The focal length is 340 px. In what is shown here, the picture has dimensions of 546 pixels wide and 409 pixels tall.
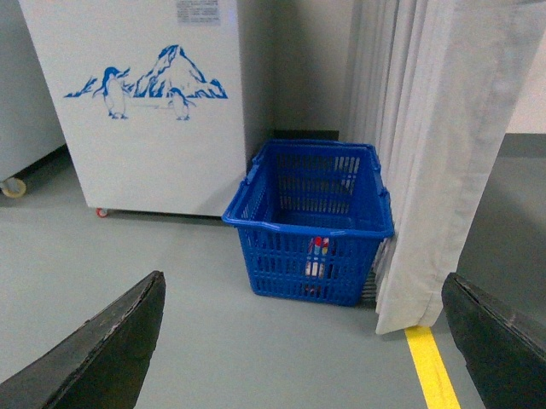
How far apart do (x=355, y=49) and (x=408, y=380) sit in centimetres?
94.4

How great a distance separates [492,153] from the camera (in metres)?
0.463

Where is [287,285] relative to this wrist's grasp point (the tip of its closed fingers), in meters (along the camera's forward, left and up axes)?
(0.649, -0.024, -0.148)

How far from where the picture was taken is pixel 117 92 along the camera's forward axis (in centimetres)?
76.9

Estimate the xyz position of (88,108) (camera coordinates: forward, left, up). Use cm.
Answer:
(79.7, 43.7, 23.7)

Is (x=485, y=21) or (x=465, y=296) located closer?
(x=465, y=296)

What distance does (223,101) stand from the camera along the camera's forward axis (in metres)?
0.753

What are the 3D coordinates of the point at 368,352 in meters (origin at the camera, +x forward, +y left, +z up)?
(0.665, -0.188, -0.283)

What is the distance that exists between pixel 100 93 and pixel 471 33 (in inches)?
29.06

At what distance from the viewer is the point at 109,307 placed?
0.082m

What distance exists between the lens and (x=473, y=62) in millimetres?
411

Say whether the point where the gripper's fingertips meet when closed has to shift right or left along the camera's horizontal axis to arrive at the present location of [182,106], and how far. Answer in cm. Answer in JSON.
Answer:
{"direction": "left", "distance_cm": 21.4}

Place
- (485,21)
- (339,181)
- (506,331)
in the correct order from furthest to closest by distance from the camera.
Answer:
(339,181)
(485,21)
(506,331)

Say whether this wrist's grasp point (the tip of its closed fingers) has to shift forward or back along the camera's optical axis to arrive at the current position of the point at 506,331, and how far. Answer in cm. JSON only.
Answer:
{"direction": "back", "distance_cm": 2.3}

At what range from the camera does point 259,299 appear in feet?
2.555

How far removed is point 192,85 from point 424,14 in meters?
0.469

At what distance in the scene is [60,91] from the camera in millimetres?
784

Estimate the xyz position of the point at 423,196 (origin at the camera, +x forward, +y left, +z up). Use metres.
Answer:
(0.511, -0.227, 0.018)

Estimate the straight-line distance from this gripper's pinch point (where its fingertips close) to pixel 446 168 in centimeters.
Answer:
45.6

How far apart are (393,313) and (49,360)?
0.665 m

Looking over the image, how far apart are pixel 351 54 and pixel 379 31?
0.324 metres

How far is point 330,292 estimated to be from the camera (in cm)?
73.8

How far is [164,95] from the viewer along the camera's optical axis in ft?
2.495

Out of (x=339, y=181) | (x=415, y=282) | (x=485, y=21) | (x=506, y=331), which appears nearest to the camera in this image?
(x=506, y=331)

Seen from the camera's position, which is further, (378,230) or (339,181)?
(339,181)

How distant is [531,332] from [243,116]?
0.751 meters

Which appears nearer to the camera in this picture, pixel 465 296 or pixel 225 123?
pixel 465 296
